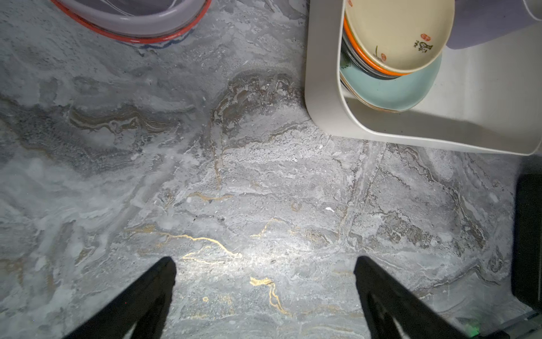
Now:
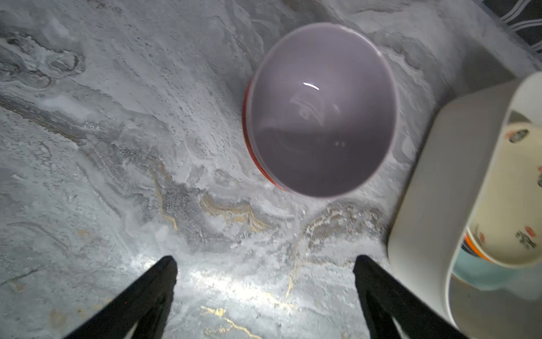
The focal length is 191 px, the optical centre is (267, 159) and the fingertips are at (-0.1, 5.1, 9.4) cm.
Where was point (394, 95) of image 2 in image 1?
out of view
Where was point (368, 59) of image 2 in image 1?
out of view
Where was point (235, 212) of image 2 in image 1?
[120, 120]
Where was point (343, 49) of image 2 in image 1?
out of view
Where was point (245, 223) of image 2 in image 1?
[139, 128]
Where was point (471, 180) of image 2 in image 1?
out of view
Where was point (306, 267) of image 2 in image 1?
[229, 154]
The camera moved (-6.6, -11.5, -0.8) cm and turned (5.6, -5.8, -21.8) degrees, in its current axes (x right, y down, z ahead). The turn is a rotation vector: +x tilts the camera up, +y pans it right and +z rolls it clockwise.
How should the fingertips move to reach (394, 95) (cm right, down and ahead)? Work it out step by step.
Same point in image 1: out of view, so can't triangulate
Depth ≈ 14.2 cm
Right of the camera ≈ 9.5 cm
Down from the camera ≈ -4.5 cm
From the fingertips = (right, down, depth) − fingertips = (9.5, -4.5, 14.2) − (-0.1, 5.1, 9.4) = (9.6, -9.6, 4.8) cm
Between the fingers? no
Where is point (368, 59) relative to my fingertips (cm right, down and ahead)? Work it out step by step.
Same point in image 1: out of view, so can't triangulate
Depth ≈ 14.2 cm
Right of the camera ≈ 7.6 cm
Down from the camera ≈ -7.0 cm
From the fingertips = (right, down, depth) − fingertips = (7.6, -7.0, 14.2) − (-0.1, 5.1, 9.4) = (7.7, -12.1, 4.8) cm
Between the fingers? no
